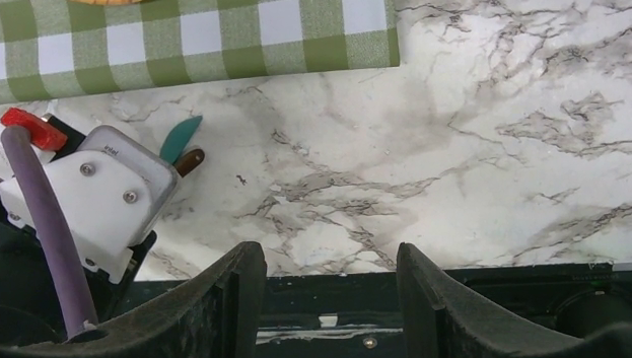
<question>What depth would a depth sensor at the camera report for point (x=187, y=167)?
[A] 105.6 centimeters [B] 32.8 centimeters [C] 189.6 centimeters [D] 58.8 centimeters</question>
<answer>B</answer>
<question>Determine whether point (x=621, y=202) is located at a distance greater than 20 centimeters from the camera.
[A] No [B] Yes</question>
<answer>B</answer>
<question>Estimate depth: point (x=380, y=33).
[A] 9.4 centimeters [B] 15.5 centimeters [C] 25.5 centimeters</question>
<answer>C</answer>
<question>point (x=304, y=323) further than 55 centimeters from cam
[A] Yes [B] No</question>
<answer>B</answer>
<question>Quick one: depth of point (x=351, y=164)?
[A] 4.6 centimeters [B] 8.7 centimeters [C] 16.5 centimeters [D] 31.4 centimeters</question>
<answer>D</answer>
